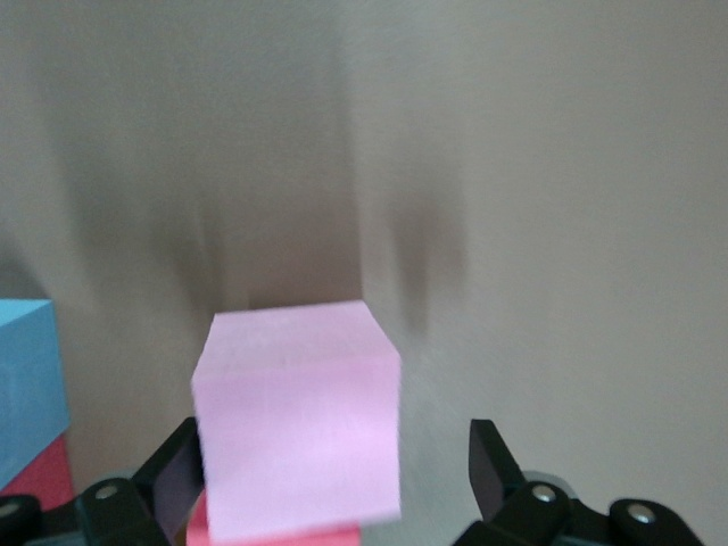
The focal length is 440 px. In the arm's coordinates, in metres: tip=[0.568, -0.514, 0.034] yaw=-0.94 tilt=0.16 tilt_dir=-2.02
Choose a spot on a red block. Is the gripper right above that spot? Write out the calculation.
Red block: pixel (43, 480)
Spot straight below the gripper: (339, 444)
Error right in the image ≈ -0.126 m
Error up in the image ≈ -0.027 m
Image right, in the arm's axes = (cos(yaw), sin(yaw)) = (cos(-0.94), sin(-0.94)) = (0.590, -0.808)
Image up, in the arm's axes = (-sin(yaw), cos(yaw)) = (0.808, 0.590)
Move = error right × image right + error up × image up = -0.126 × (0.590, -0.808) + (-0.027) × (0.808, 0.590) = (-0.096, 0.086) m
Target = tip + move = (0.568, -0.514) + (-0.096, 0.086) = (0.472, -0.428) m
Distance to move = √((-0.096)² + 0.086²) = 0.129 m
Lined up (within 0.02 m)? 0.129 ≥ 0.02, so no
